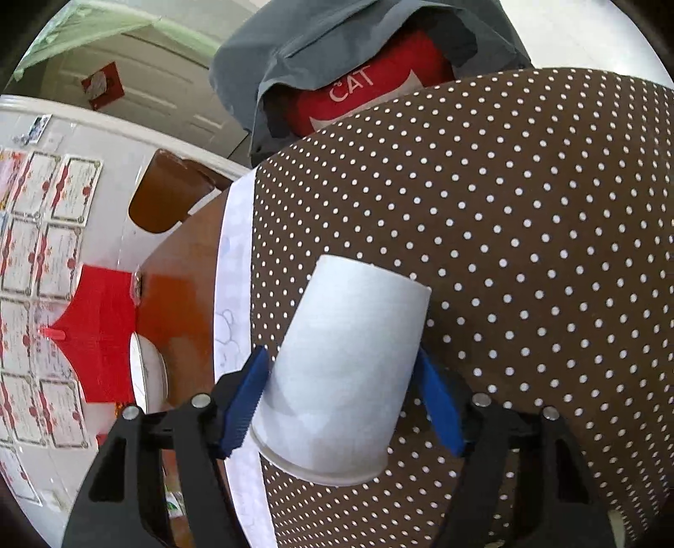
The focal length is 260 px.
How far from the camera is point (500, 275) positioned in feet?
0.36

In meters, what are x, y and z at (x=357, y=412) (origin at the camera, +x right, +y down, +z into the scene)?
(0.006, 0.046, 0.084)

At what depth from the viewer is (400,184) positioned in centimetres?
14.9

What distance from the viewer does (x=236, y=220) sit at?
0.26 meters

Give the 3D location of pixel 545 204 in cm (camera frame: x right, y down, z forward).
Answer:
(10.5, -4.0, 9.7)

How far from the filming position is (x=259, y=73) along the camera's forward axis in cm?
31.0

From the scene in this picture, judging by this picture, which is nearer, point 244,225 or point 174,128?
point 244,225

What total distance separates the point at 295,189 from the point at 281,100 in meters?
0.25

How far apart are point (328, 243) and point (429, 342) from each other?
9.4cm

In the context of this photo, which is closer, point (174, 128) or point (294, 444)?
point (294, 444)

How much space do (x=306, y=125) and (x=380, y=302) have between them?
413 millimetres

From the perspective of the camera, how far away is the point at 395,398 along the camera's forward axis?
9.0 cm

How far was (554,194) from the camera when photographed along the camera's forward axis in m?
0.09

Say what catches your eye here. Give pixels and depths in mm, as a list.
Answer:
- white bowl (147, 375): 323 mm
- white paper cup (341, 371): 88 mm
- brown polka-dot tablecloth (526, 253): 103 mm

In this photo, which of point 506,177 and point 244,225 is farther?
point 244,225

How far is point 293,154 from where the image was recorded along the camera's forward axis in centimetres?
21.6

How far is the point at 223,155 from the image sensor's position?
1949mm

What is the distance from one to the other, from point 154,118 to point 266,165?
6.586 ft
